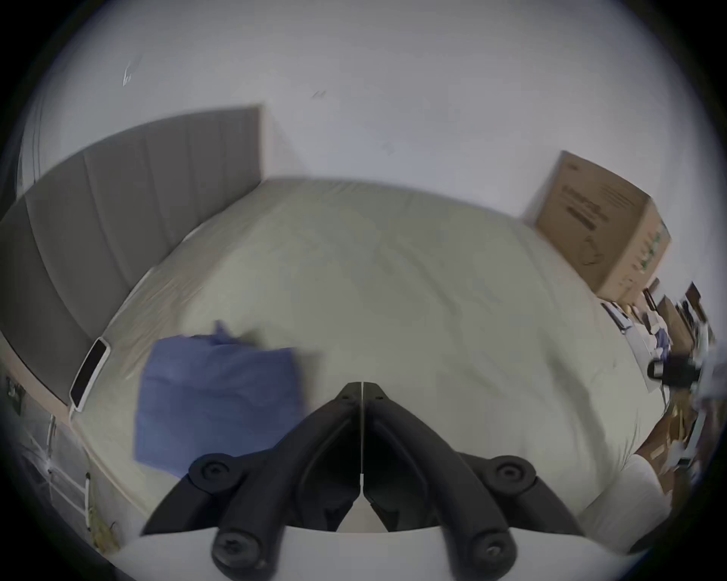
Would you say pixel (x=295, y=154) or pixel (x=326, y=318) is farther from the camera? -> pixel (x=295, y=154)
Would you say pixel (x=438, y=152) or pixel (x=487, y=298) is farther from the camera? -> pixel (x=438, y=152)
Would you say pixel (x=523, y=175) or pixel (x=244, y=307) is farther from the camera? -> pixel (x=523, y=175)
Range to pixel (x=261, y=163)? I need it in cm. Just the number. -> 80.9
